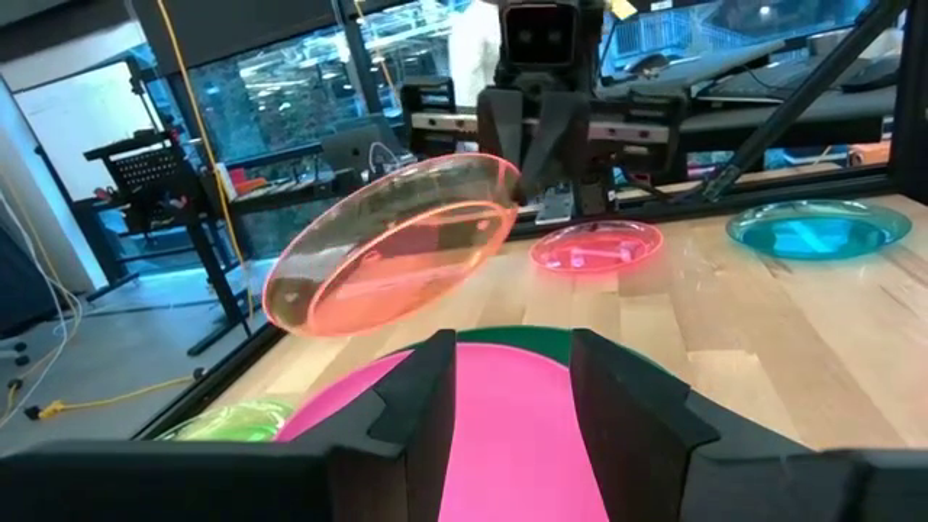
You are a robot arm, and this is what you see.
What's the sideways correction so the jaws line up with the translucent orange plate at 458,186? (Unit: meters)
0.014 meters left

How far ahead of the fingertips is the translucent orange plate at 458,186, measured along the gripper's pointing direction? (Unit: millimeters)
102 millimeters

